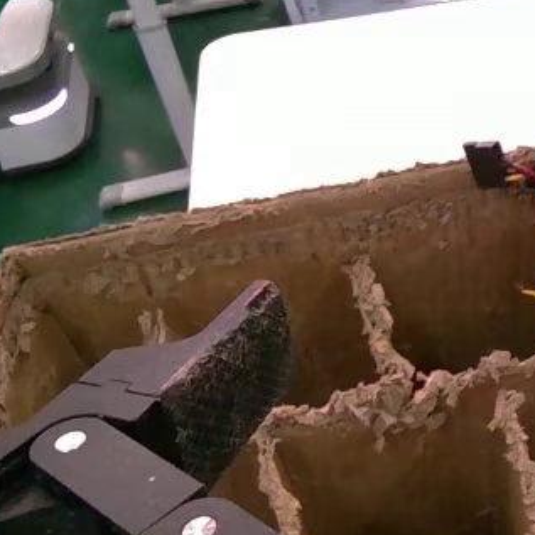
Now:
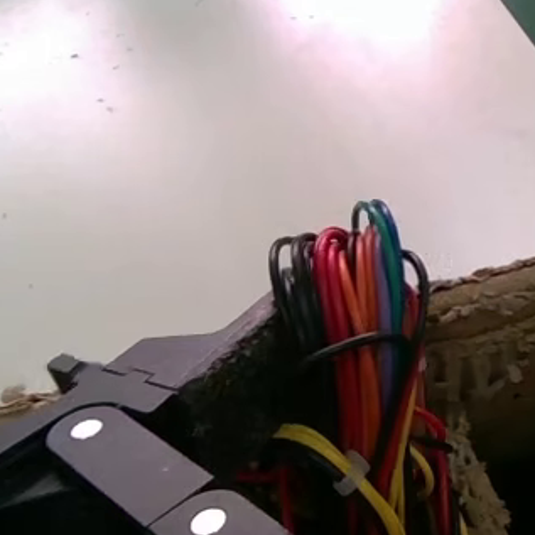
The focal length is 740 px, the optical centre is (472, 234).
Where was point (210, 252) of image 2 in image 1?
hidden
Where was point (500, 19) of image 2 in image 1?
out of view
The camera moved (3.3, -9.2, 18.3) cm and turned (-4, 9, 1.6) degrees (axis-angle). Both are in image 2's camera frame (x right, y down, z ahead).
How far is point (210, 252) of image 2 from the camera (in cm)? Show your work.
Same point in image 1: hidden, so can't triangulate
Depth ≈ 54.8 cm
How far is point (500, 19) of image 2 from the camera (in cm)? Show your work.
Same point in image 1: out of view, so can't triangulate
Depth ≈ 79.3 cm
